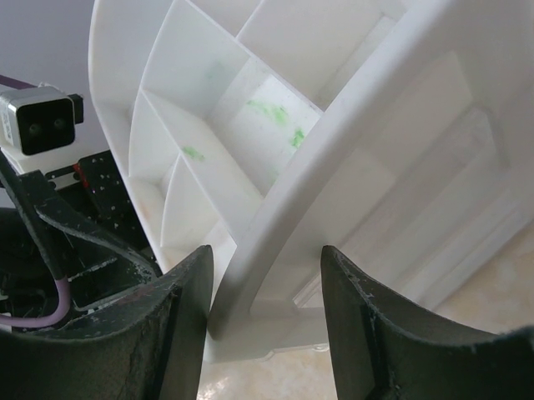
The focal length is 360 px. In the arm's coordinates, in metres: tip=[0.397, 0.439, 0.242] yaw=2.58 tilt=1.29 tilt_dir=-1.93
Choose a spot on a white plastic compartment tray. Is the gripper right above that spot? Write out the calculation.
White plastic compartment tray: at (405, 128)
Spot straight below the gripper: (416, 297)
Gap right in the picture ≈ 0.064 m, after correcting for the viewing angle (in raw pixels, the point is left of the landing spot)
Gap up in the picture ≈ 0.028 m
Picture right, in the arm's axes = (cos(yaw), sin(yaw)) = (cos(2.58), sin(2.58)) = (-0.846, 0.533)
Picture up, in the arm's axes = (-sin(yaw), cos(yaw)) = (-0.533, -0.846)
Move = gap right × picture right + gap up × picture up = 0.064 × (-0.846, 0.533) + 0.028 × (-0.533, -0.846) = (-0.069, 0.010) m
New position = tip + move = (0.397, 0.439) + (-0.069, 0.010) = (0.328, 0.449) m
Distance to move = √((-0.069)² + 0.010²) = 0.070 m
Lined up (within 0.02 m)? 0.070 ≥ 0.02, so no
